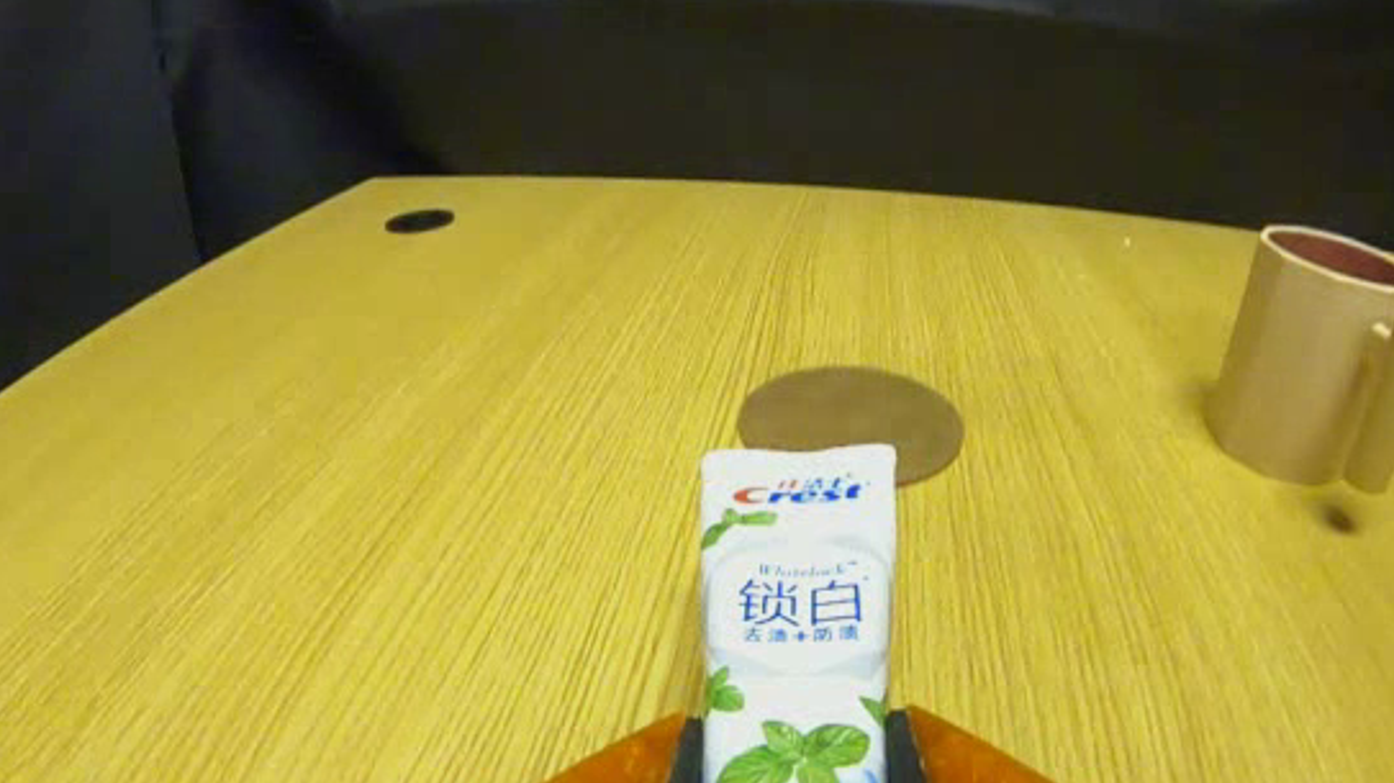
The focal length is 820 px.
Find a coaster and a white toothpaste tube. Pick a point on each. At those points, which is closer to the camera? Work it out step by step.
Coaster: pixel (838, 406), depth ≈ 33.6 cm
White toothpaste tube: pixel (802, 509), depth ≈ 13.9 cm
Compare the depths: 13.9 < 33.6
Closer to the camera: white toothpaste tube
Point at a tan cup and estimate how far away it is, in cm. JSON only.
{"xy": [1338, 335], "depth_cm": 25.6}
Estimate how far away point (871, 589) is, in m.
0.134
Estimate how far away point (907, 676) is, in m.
0.207
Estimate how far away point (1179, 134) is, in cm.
58.6
